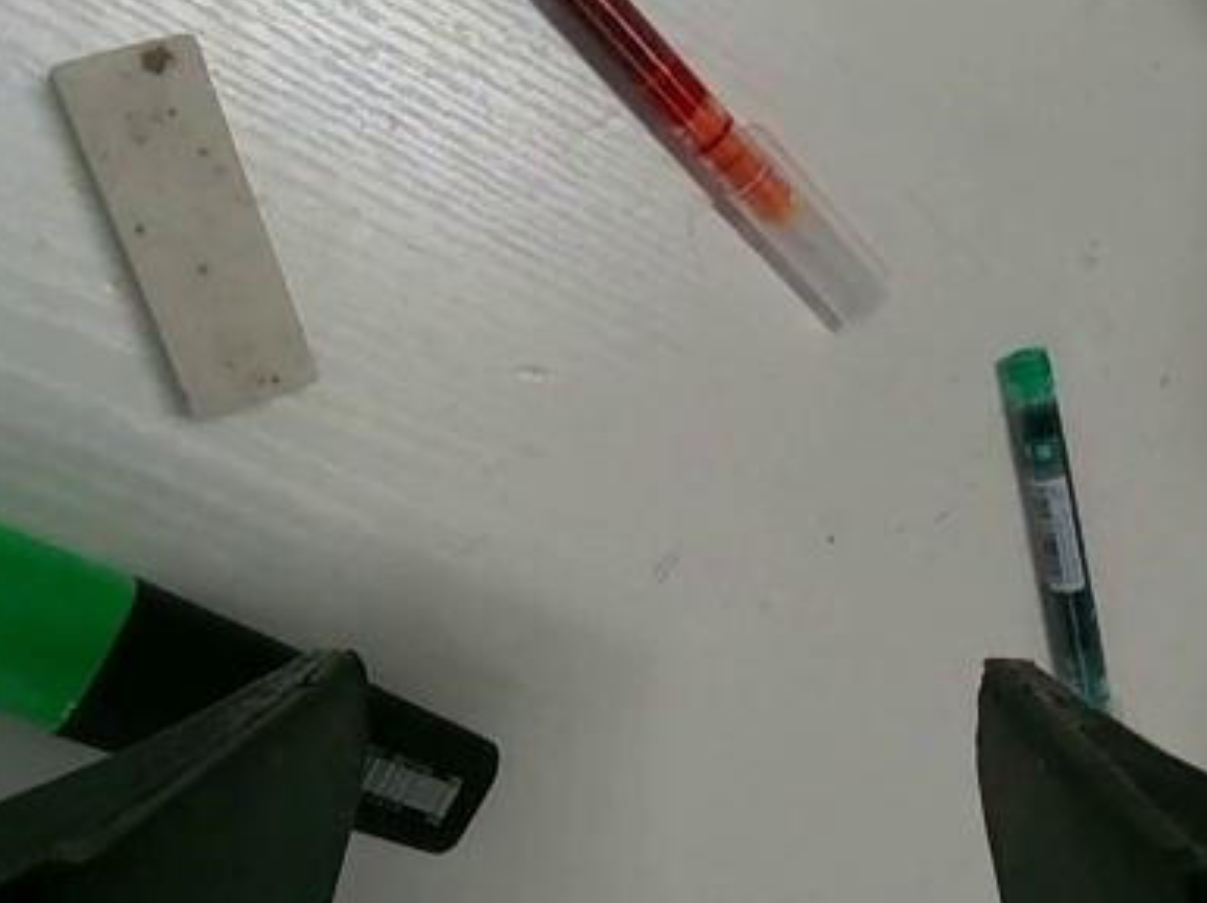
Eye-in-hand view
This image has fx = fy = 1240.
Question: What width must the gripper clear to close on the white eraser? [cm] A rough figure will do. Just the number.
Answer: 2

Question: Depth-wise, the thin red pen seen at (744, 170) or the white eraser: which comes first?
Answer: white eraser

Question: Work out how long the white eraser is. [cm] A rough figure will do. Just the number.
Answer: 5

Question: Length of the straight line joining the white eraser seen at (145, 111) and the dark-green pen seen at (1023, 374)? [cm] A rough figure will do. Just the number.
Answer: 18

